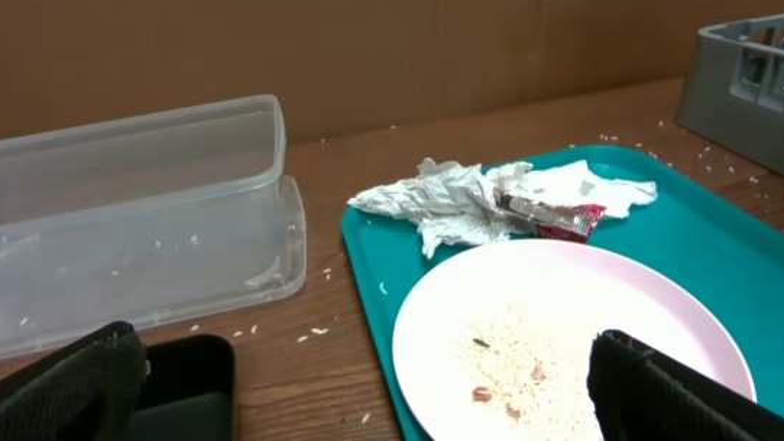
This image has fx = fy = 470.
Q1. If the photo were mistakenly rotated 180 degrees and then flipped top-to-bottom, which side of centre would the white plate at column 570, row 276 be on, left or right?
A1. left

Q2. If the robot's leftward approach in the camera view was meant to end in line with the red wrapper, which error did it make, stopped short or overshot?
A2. overshot

